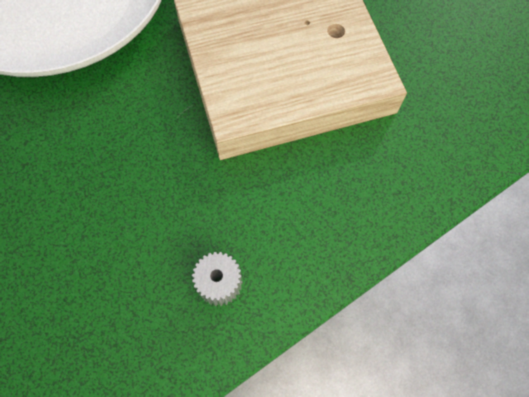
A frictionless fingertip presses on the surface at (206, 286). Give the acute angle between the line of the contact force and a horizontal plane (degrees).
90 degrees

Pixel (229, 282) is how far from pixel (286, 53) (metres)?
0.16 m

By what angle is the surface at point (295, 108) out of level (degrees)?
0 degrees

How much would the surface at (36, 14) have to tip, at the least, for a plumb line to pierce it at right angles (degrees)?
0 degrees

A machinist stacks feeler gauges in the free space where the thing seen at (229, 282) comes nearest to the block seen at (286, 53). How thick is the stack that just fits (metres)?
0.07 m

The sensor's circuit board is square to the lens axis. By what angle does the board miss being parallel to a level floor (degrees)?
21 degrees

